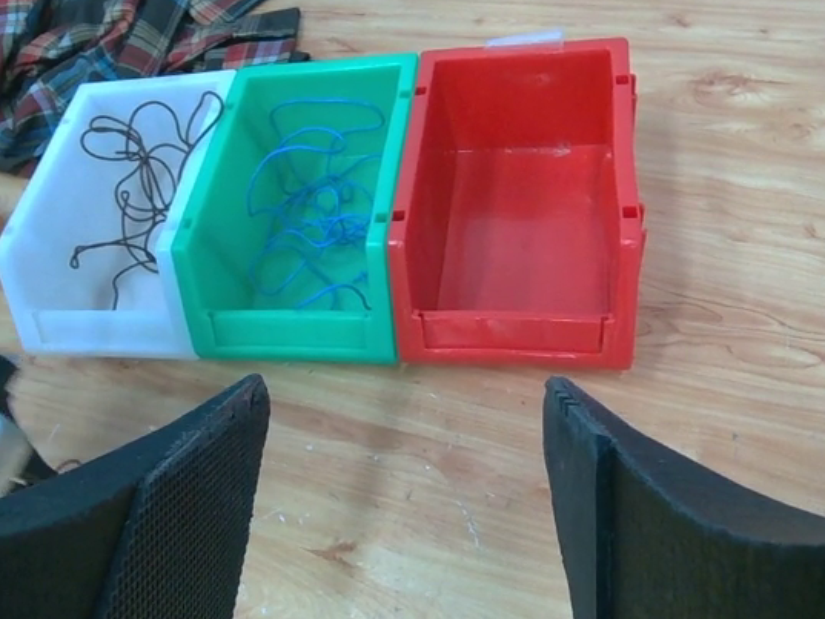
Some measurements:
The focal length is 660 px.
1. Does dragging the white bin at 40,274 rightward take it away from the middle of the image?
no
2. To move the white bin at 40,274 toward the middle of the image, do I slide it right or left?
right
